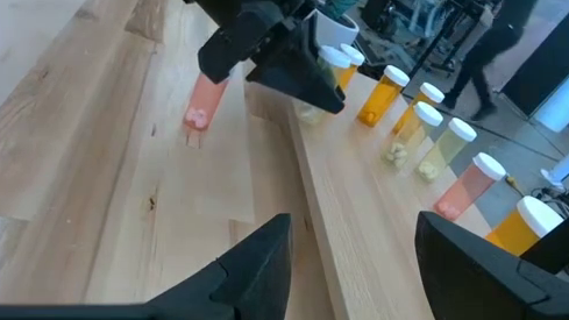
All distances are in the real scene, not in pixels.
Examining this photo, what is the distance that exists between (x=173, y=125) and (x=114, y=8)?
8.17 inches

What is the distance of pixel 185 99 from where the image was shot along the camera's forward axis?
36.8 cm

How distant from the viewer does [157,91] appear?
35.9 cm

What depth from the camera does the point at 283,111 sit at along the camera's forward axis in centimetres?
43.6

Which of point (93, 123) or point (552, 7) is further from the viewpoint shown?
point (552, 7)

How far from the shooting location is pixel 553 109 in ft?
12.376

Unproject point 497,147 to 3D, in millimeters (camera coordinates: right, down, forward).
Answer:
(1914, -115, 3199)

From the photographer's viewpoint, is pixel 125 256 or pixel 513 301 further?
pixel 125 256

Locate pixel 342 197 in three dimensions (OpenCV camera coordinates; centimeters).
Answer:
(4.3, 2.8, 27.4)

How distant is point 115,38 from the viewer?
39.7cm

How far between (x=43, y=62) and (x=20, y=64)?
0.017 metres

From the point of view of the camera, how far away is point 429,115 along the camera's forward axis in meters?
0.316

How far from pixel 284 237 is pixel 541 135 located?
483.2 centimetres

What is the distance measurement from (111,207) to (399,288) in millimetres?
186

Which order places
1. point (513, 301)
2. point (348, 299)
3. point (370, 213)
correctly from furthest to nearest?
1. point (370, 213)
2. point (348, 299)
3. point (513, 301)

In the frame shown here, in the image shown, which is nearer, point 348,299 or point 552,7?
point 348,299

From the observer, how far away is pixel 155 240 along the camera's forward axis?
23.8 cm

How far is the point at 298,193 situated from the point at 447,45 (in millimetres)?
3799

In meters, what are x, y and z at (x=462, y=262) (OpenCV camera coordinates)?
(0.037, 0.021, 0.074)

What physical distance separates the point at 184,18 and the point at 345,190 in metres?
0.357

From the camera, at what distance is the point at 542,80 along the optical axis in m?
3.709

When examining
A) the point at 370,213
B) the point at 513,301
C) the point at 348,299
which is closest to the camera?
the point at 513,301

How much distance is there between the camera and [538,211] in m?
0.243
